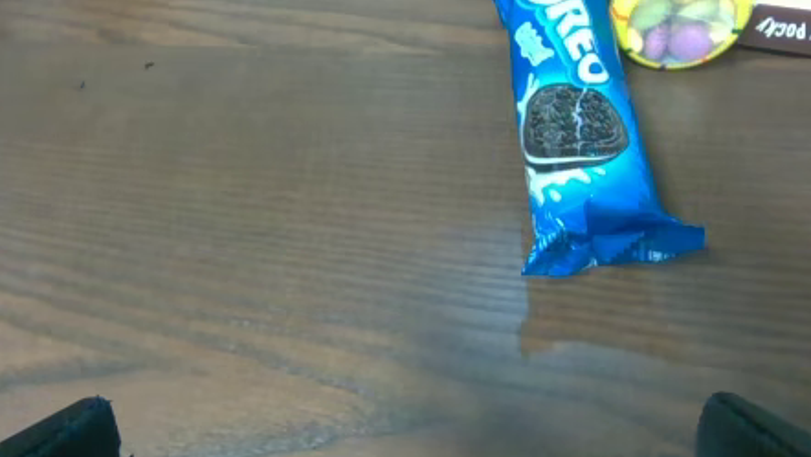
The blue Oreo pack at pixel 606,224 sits 12.8 cm from the gripper's fingertips.
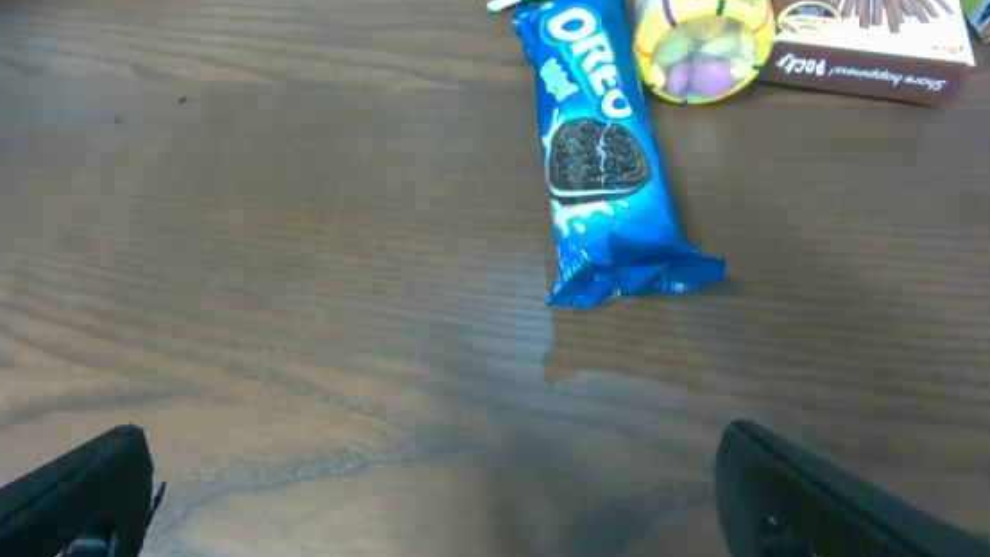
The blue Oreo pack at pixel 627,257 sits 12.8 cm from the gripper's fingertips.
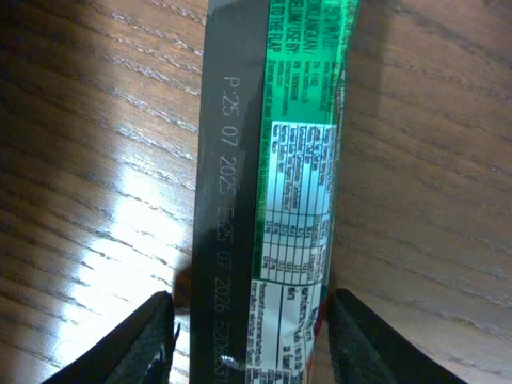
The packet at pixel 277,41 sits 7.0 cm from the gripper's fingertips.
